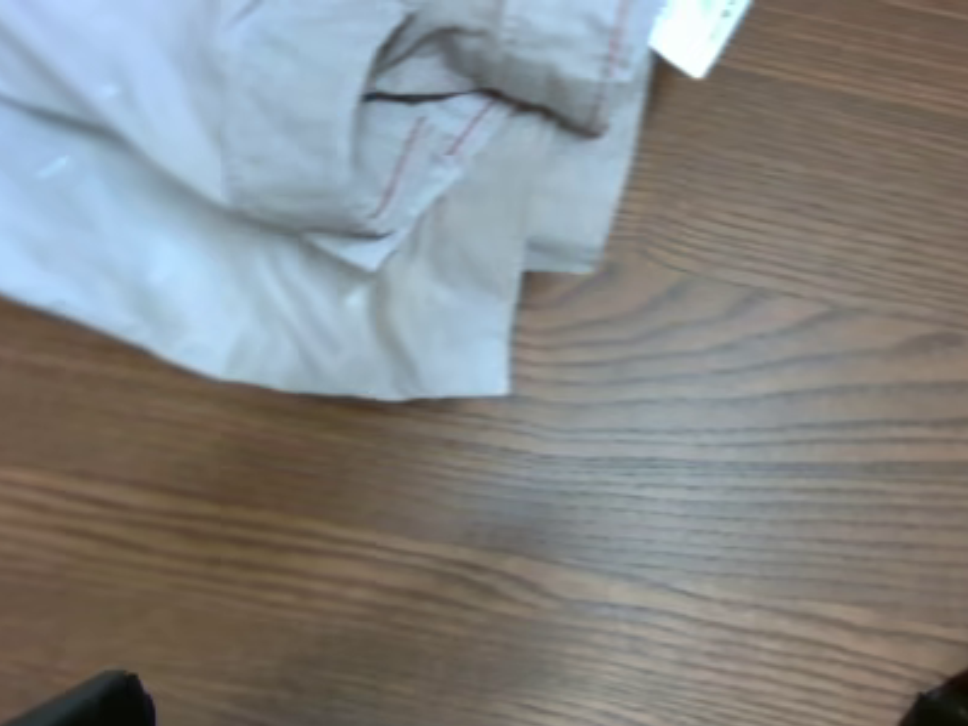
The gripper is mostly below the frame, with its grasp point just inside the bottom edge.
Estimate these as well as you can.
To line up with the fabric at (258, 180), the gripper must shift left.
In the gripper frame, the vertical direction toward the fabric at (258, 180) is up.
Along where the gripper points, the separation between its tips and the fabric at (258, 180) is 6.0 in.
